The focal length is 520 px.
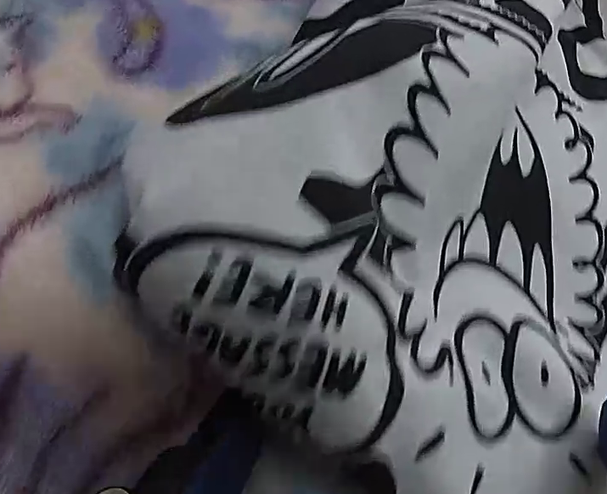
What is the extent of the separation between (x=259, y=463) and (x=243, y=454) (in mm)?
12

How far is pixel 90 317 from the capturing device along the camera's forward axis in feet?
0.35

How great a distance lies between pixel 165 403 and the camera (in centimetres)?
10.6

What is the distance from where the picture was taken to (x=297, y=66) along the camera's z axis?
11.4 centimetres

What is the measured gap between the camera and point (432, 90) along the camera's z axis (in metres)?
0.12

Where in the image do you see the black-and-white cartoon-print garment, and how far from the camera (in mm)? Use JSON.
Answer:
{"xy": [514, 237], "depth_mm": 132}

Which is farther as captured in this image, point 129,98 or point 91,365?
point 129,98

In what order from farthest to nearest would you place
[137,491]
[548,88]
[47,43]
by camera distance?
[548,88]
[47,43]
[137,491]

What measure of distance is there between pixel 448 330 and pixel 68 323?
0.08m

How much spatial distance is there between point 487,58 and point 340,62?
0.04 metres

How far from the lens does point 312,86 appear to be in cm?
11.1

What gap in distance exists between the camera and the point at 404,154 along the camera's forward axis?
0.364 feet

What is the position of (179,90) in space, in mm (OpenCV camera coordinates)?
(-36, -42, 138)

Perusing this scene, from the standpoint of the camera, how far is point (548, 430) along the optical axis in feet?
0.34

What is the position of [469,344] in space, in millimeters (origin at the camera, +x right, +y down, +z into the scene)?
(35, 21, 108)

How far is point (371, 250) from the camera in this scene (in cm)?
9.9

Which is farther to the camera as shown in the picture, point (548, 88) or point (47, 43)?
point (548, 88)
